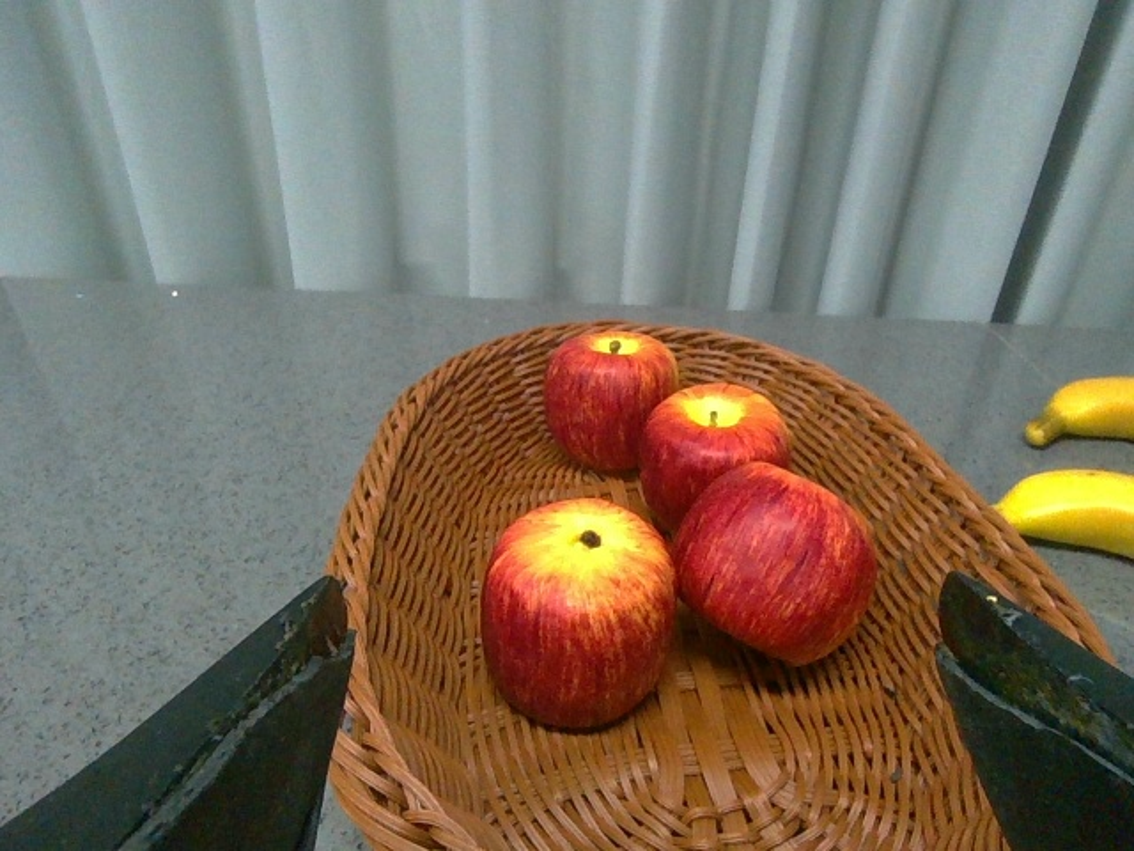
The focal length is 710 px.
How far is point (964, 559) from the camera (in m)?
0.26
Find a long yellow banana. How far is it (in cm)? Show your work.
Pixel: (1088, 406)
Opposite edges: (1077, 382), (1081, 435)
Size in pixels = √((1081 - 1077)² + (435 - 382)²) = 53 px
True size ≈ 3.5 cm
Depth = focal length · true size / size in pixels = 710 · 3.5 / 53 = 46.9 cm
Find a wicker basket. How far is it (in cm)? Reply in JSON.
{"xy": [750, 752], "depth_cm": 23.6}
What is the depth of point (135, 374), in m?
0.50
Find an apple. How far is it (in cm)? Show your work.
Pixel: (580, 585)
Opposite edges: (578, 499), (578, 727)
Size in pixels = 727 - 499 = 228 px
True size ≈ 7.6 cm
Depth = focal length · true size / size in pixels = 710 · 7.6 / 228 = 23.7 cm
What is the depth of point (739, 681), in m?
0.26
